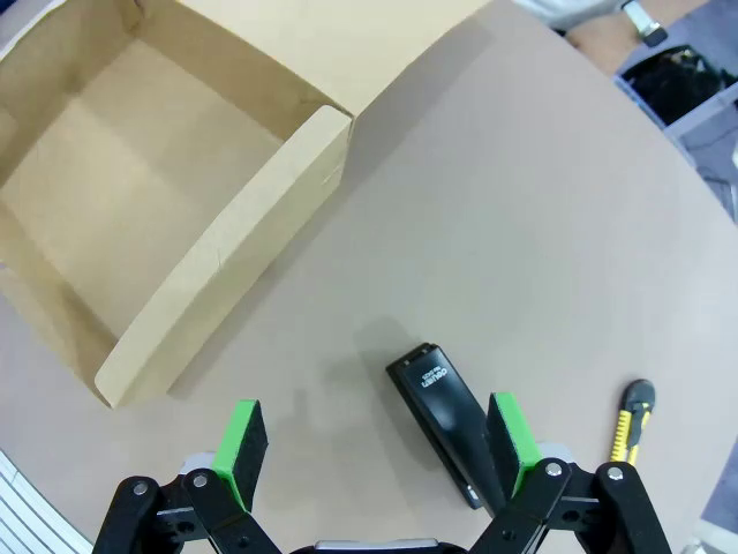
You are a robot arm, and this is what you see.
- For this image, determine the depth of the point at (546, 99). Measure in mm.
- 316 mm
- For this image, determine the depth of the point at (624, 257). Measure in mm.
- 304 mm
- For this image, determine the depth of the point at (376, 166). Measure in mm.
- 282 mm
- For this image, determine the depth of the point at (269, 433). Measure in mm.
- 247 mm
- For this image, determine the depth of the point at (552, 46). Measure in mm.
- 330 mm
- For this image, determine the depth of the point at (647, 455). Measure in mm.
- 284 mm
